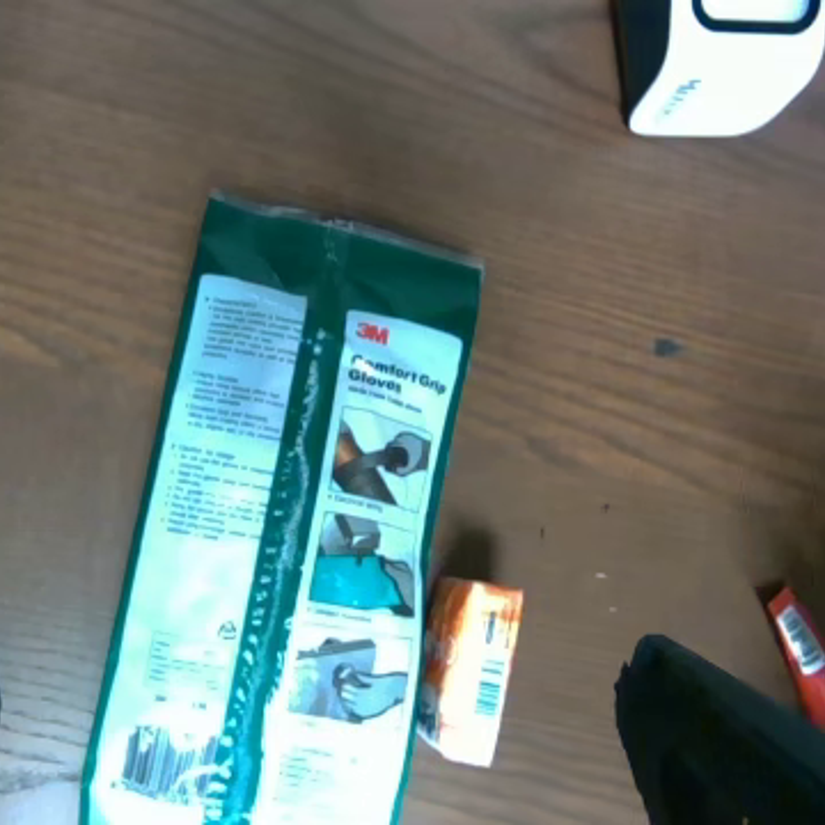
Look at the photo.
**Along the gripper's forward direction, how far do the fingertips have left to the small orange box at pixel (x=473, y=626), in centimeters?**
17.7 centimeters

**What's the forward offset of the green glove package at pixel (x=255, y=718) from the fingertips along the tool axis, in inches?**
6.0 inches

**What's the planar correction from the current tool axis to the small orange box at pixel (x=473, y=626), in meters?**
right: 0.074 meters, down: 0.152 meters

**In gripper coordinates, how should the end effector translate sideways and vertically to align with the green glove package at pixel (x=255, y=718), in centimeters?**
left: 2.0 centimeters, down: 17.9 centimeters

